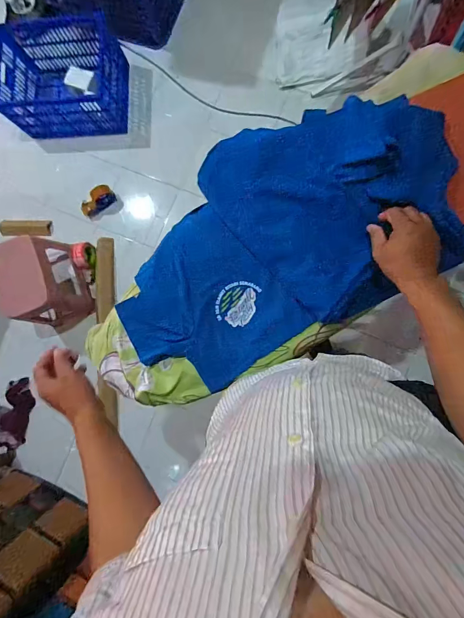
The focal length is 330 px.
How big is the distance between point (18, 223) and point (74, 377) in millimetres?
1188

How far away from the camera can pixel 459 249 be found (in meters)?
0.567

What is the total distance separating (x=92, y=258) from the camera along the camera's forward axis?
138.0 centimetres

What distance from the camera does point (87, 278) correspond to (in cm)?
135.1

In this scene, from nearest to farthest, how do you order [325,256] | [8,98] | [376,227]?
[376,227], [325,256], [8,98]

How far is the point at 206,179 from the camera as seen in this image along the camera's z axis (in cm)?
63.6

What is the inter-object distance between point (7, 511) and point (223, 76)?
1.893 meters

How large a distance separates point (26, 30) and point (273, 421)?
176.0 cm

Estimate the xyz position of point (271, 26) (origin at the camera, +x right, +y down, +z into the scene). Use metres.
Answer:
(0.160, -1.137, 1.296)

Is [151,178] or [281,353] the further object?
[151,178]

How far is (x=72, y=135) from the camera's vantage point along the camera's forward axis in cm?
141.8

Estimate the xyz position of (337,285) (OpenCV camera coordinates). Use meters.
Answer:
(0.194, -0.045, 0.603)

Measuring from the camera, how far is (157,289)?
65.8 centimetres

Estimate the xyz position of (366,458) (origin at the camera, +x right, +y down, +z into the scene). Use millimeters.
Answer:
(116, 129, 286)

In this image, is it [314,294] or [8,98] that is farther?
[8,98]

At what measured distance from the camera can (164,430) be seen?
1.341 m

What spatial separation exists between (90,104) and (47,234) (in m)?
0.573

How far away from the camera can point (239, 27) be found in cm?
131.5

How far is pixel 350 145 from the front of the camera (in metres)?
0.571

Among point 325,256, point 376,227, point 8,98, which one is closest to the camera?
point 376,227

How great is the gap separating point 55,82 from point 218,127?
769 millimetres

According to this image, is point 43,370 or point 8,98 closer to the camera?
point 43,370

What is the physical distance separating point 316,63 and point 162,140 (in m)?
0.681
